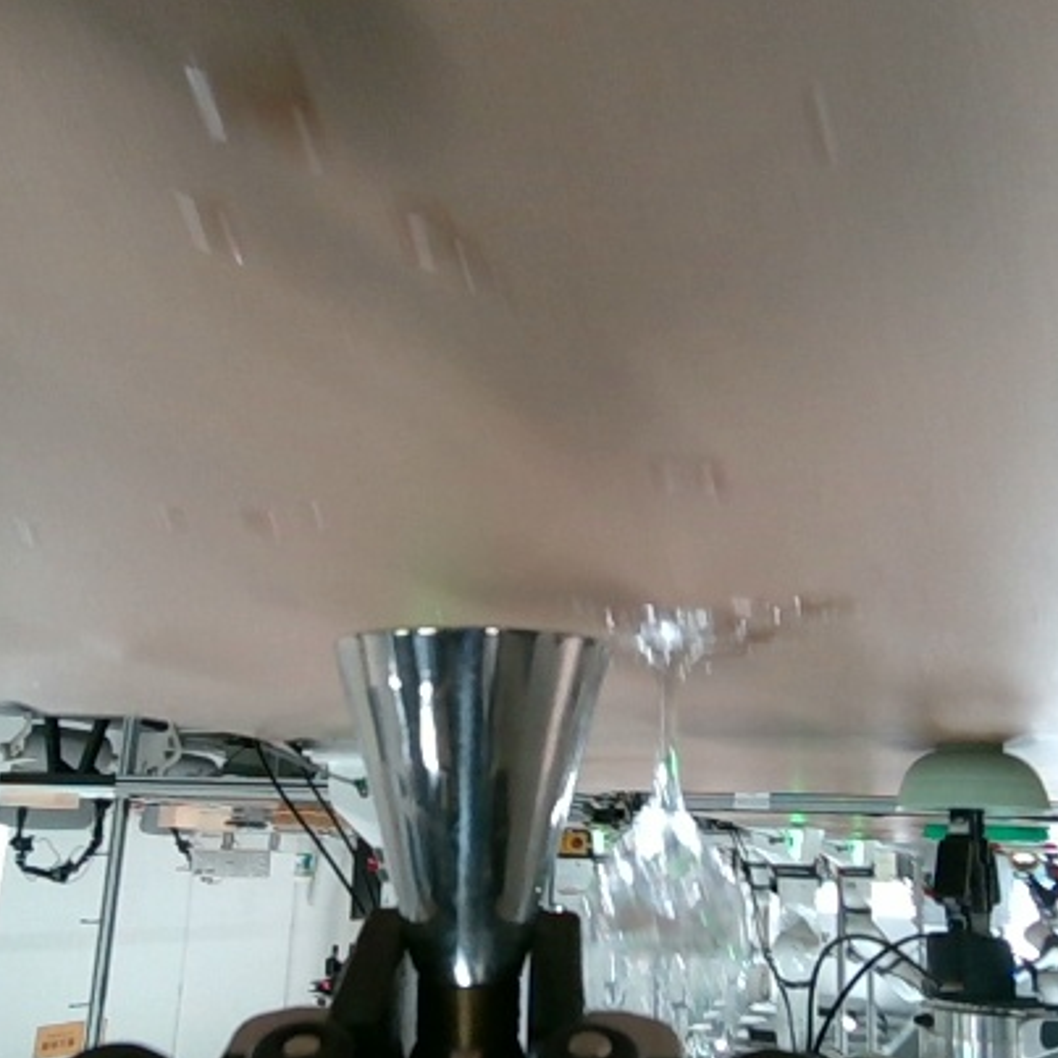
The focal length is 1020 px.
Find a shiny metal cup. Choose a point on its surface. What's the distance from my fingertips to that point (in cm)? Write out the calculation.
Where the fingertips would meet: pixel (469, 1007), depth ≈ 16.4 cm
Shiny metal cup: pixel (468, 715), depth ≈ 14.1 cm
Ahead = object depth − fingertip depth = 14.1 − 16.4 = -2.3 cm
Right of the fingertips ≈ 0.1 cm
Down from the fingertips ≈ -5.0 cm
Total distance = √(ahead² + right² + down²) = √((-2.3)² + 0.1² + (-5.0)²) = 5.5 cm
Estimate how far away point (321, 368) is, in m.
0.23
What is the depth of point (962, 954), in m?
0.87
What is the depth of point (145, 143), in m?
0.16
